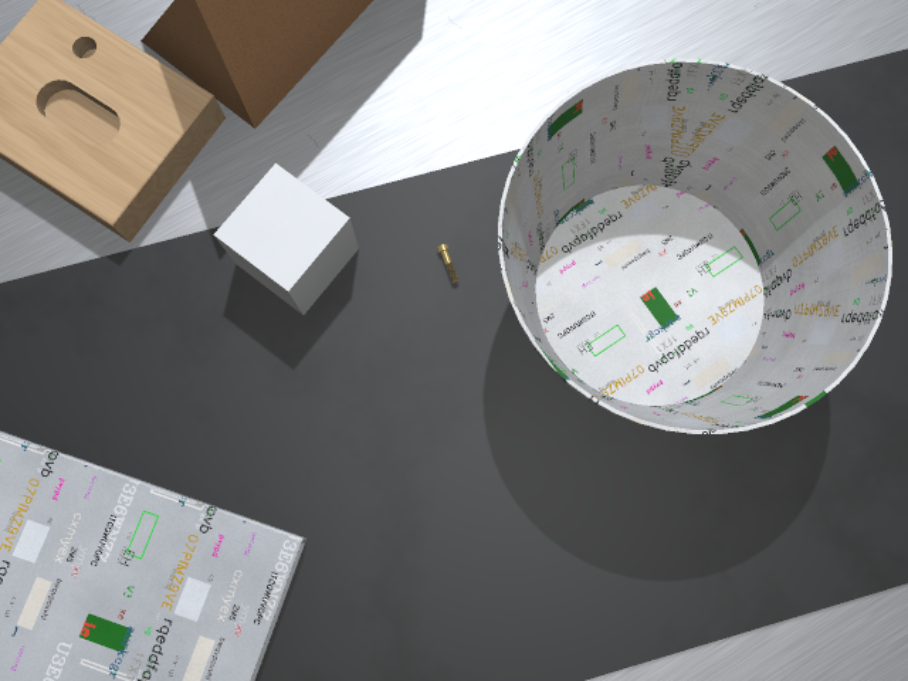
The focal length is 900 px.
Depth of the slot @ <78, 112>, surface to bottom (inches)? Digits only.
0.3

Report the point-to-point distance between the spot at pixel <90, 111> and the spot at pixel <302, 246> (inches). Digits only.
4.9

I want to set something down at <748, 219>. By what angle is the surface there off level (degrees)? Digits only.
72

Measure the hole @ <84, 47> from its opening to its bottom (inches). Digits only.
0.4

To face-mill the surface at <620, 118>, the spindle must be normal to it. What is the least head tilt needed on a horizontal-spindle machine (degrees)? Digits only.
14

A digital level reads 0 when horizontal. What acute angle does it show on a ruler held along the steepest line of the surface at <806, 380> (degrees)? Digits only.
77

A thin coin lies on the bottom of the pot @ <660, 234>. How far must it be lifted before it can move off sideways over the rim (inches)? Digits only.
2.8

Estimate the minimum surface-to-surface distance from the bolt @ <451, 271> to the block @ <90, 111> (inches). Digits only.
4.5

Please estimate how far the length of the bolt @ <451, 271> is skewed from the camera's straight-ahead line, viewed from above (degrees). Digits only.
22

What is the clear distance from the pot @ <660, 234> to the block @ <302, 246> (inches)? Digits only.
2.5

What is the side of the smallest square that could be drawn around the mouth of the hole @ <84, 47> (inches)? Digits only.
0.4

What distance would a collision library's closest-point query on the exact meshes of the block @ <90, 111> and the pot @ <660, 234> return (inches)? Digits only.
5.6

